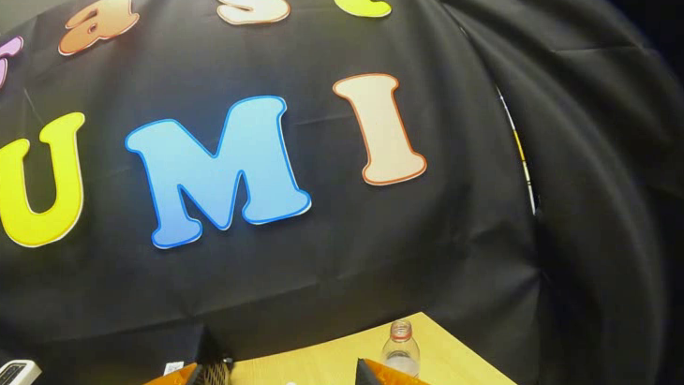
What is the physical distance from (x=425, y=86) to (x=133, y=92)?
68.0 centimetres

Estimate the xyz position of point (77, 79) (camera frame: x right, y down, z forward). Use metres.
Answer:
(-0.556, -0.342, 0.436)

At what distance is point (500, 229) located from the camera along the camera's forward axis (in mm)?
757

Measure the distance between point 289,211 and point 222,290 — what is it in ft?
0.763

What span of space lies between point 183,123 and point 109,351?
521 mm

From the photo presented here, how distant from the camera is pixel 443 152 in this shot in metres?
0.721

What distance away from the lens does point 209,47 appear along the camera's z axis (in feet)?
1.816

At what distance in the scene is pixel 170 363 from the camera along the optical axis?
313mm

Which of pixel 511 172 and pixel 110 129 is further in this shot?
pixel 511 172

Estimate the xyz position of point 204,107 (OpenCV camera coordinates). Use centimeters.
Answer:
(-26.3, -20.8, 54.3)

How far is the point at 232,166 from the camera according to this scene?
55.3 centimetres

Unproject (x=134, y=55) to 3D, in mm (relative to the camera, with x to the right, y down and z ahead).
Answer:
(-424, -383, 491)

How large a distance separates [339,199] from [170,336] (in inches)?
17.78

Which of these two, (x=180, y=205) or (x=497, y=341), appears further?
(x=497, y=341)

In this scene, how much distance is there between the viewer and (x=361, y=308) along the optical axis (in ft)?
2.145

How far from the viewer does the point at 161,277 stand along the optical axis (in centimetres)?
50.0

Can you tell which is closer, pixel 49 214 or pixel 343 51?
pixel 49 214

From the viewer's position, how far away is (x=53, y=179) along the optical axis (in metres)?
0.413

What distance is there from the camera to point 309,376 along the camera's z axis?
501 mm

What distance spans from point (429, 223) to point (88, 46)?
0.967m

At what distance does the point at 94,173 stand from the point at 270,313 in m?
0.511
